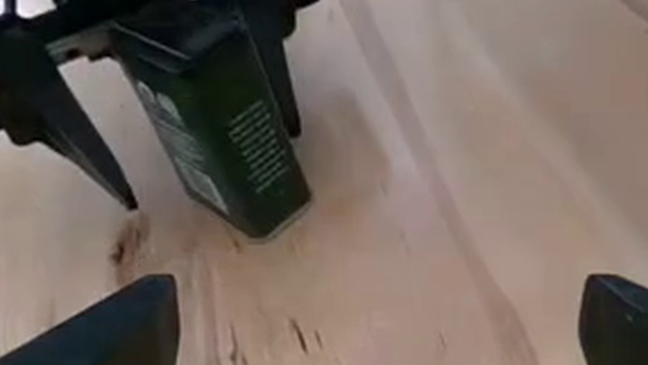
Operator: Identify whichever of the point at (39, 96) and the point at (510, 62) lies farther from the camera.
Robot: point at (510, 62)
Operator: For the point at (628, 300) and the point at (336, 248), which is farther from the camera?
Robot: point at (336, 248)
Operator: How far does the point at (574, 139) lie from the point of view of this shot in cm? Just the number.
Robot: 27.8
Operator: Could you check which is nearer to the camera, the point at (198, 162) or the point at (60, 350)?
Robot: point at (60, 350)
